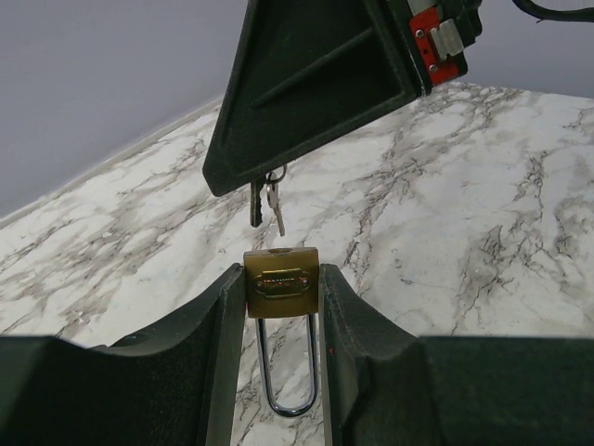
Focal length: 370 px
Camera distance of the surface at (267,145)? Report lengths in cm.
13.2 centimetres.

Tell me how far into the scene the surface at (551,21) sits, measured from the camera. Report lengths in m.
0.481 metres.

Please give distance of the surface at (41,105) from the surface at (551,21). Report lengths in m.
0.692 metres.

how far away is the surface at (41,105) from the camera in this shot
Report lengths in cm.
48.2 centimetres.

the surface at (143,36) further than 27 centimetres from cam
Yes.

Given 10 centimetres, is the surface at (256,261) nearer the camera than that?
No.

